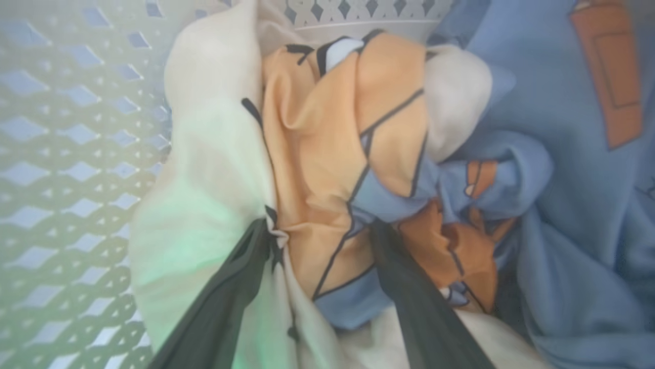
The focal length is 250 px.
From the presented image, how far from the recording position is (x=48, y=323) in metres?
0.077

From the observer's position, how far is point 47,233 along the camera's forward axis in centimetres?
7.8

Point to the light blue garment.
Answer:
(563, 215)
